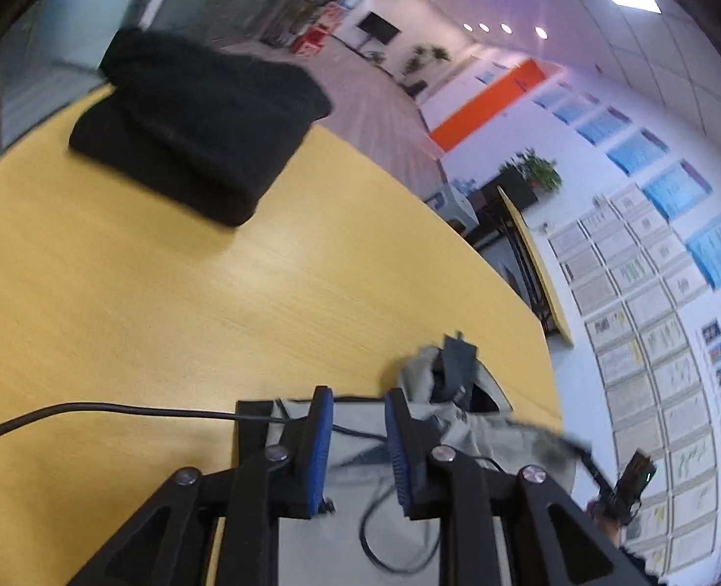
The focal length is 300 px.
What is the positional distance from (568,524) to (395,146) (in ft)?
12.170

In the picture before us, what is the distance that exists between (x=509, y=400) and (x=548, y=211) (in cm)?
231.7

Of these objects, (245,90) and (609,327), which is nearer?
(245,90)

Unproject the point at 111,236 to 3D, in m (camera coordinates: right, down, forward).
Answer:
(-0.245, -0.063, 0.220)

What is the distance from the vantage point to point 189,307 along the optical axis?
25.0 cm

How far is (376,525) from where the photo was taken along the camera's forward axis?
24.5cm

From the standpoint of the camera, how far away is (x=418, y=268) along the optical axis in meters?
0.570

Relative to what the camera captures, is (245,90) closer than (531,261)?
Yes

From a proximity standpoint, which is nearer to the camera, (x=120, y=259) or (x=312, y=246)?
(x=120, y=259)

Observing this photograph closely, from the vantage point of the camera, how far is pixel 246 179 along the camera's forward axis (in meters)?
0.317

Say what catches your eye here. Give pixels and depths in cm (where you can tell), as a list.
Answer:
- collar (447, 371)
- black cable (114, 410)
- folded black garment (197, 131): 27.9 cm

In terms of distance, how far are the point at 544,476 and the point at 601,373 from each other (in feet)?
6.372

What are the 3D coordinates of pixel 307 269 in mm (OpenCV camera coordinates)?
(-67, -30, 377)

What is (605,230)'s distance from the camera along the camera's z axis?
1693mm

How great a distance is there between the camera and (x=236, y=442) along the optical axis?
0.218 metres

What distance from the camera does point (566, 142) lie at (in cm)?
231.8

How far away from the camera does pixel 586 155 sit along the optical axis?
2.053 meters

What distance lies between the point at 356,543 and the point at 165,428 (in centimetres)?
20.9
